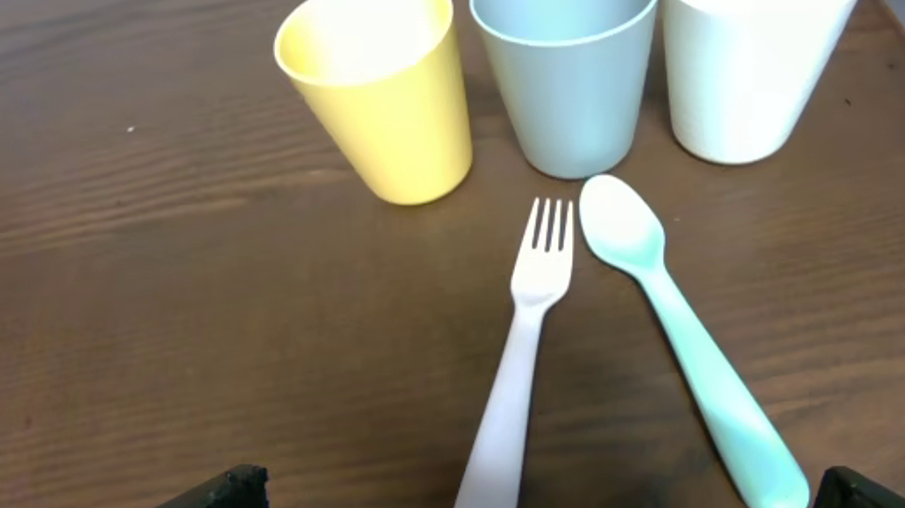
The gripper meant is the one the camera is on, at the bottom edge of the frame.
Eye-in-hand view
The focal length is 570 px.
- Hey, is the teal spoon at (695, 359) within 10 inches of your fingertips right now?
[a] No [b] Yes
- b
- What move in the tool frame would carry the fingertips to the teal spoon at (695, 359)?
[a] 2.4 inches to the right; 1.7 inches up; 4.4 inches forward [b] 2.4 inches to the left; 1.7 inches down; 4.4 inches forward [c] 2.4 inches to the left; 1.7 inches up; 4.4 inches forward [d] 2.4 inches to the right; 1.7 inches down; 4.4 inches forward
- d
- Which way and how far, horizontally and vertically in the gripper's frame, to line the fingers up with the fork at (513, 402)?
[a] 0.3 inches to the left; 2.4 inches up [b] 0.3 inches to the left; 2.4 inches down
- b
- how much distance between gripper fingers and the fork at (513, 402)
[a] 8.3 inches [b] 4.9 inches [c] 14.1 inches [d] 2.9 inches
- b
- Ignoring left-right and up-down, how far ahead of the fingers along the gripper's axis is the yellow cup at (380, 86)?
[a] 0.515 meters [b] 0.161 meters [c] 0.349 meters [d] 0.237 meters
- b
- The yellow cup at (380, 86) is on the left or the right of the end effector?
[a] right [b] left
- b
